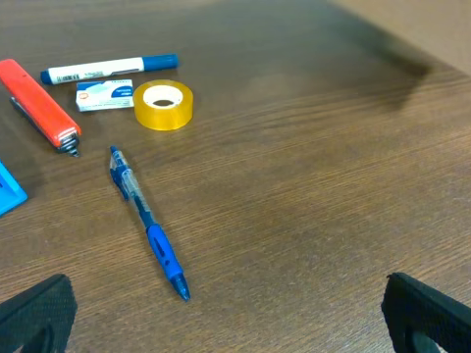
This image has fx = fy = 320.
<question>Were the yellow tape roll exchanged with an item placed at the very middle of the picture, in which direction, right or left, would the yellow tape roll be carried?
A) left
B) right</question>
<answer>B) right</answer>
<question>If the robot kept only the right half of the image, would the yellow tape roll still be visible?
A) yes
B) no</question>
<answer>B) no</answer>
